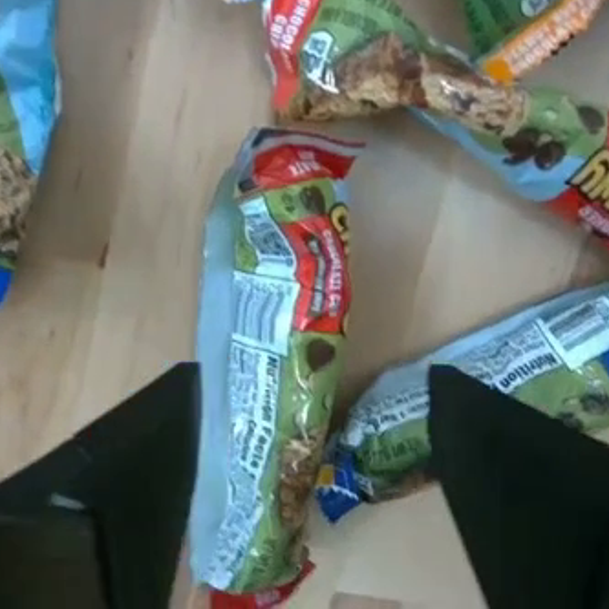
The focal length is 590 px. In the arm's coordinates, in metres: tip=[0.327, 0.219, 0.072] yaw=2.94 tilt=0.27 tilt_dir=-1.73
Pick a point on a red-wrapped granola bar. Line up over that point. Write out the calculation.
Red-wrapped granola bar: at (275, 317)
Going straight down, the gripper lands at: (304, 350)
Error right in the image ≈ -0.008 m
Error up in the image ≈ 0.008 m
Image right, in the arm's axes = (cos(yaw), sin(yaw)) = (cos(2.94), sin(2.94)) = (-0.980, 0.200)
Image up, in the arm's axes = (-sin(yaw), cos(yaw)) = (-0.200, -0.980)
Move = error right * image right + error up * image up = -0.008 * (-0.980, 0.200) + 0.008 * (-0.200, -0.980) = (0.006, -0.009) m
New position = tip + move = (0.327, 0.219) + (0.006, -0.009) = (0.333, 0.210) m
Distance to move = sqrt(0.006^2 + (-0.009)^2) = 0.011 m
Lined up before moving (within 0.02 m)? 0.011 < 0.02, so yes
